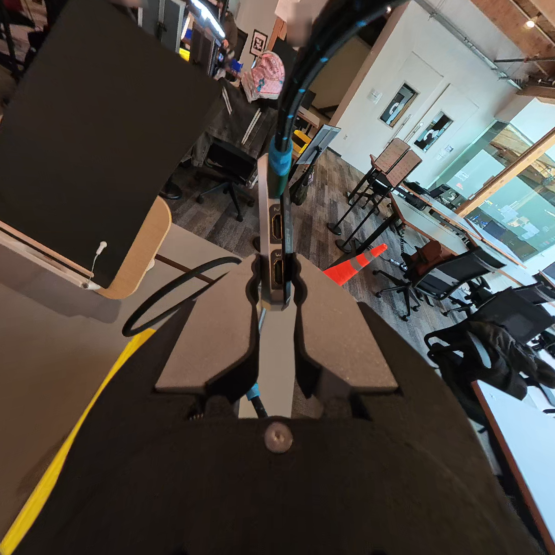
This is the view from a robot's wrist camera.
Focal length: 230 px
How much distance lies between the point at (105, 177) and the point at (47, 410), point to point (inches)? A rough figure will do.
I'd say 16 inches.

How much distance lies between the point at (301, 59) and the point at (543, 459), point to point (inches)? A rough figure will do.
I'd say 67 inches.

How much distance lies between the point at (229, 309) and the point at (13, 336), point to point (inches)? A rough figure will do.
I'd say 23 inches.

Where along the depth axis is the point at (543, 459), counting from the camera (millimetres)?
Close to 1009 millimetres.

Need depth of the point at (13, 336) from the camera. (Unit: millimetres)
Maybe 429 millimetres.

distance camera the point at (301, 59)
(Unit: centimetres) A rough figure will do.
It's 7 centimetres away.

